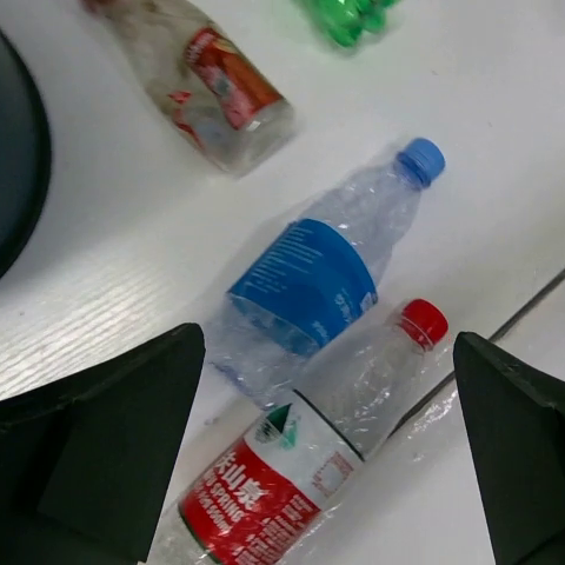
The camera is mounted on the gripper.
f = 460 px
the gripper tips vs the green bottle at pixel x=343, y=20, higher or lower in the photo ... lower
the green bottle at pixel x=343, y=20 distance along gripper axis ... 0.25 metres
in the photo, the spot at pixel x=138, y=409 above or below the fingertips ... below
